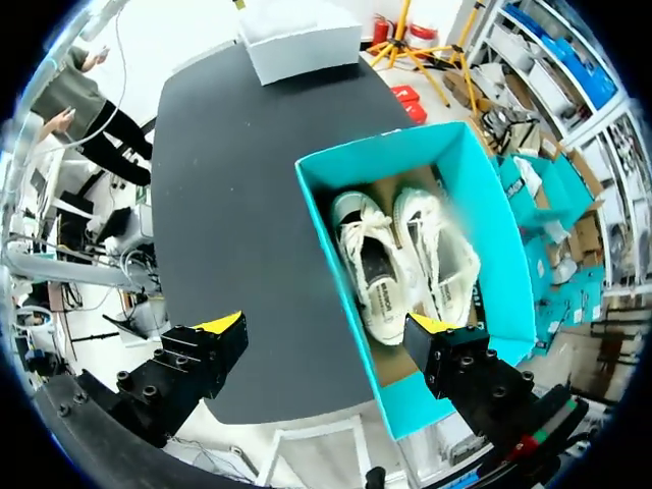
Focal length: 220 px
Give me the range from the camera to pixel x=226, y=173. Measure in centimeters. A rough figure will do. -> 41 cm
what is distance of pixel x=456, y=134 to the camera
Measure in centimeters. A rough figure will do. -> 29 cm
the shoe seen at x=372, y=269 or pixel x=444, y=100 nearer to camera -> the shoe seen at x=372, y=269
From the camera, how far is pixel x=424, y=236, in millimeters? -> 310 mm
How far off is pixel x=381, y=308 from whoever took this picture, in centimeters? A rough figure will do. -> 33 cm
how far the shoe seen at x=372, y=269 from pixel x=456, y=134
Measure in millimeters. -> 277 mm
